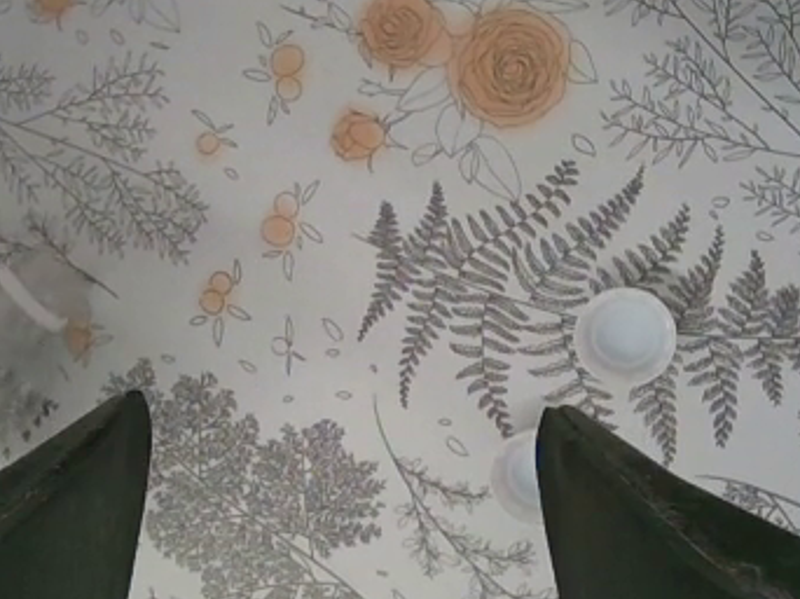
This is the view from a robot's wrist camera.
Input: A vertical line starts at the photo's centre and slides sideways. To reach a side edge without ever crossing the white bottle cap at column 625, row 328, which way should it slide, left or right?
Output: Left.
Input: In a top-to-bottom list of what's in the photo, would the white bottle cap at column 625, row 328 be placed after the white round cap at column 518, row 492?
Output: No.
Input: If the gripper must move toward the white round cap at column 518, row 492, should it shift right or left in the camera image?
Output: Right.
